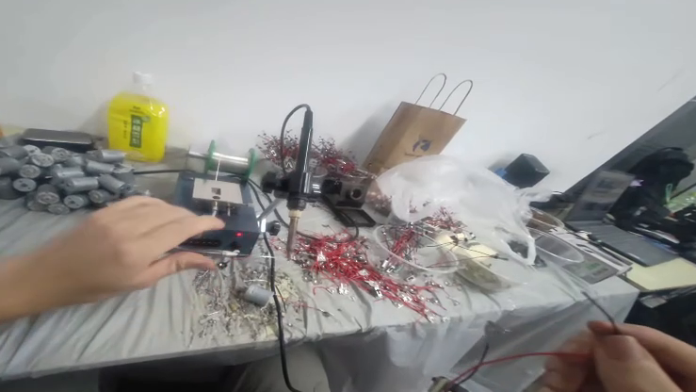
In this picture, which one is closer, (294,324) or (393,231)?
(294,324)

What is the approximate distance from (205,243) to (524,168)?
3.596 ft

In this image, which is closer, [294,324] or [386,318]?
[294,324]

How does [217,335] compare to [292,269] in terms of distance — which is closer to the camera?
[217,335]

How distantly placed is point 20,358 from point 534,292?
2.501 ft

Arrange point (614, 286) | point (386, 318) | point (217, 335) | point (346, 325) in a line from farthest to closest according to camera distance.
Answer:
1. point (614, 286)
2. point (386, 318)
3. point (346, 325)
4. point (217, 335)

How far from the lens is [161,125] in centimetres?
50.8

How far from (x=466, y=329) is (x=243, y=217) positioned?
412mm

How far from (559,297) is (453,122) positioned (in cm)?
53.2

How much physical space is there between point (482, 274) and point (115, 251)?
573 mm

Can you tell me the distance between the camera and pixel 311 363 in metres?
0.43

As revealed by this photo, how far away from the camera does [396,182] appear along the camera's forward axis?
1.930 feet

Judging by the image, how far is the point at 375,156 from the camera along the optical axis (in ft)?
2.66

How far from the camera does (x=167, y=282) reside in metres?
0.30

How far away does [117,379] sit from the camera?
0.64 metres

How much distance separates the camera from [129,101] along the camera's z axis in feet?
1.52

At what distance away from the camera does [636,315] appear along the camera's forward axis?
42.35 inches

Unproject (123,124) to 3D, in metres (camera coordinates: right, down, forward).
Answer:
(-0.402, -0.174, 0.483)

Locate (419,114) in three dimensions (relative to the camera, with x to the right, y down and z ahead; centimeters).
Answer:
(14.8, -23.7, 74.9)

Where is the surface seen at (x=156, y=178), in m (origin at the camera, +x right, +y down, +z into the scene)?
(-0.350, -0.046, 0.493)

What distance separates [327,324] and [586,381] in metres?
0.23

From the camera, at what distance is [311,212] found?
1.945 ft

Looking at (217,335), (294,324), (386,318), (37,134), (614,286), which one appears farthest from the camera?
(614,286)
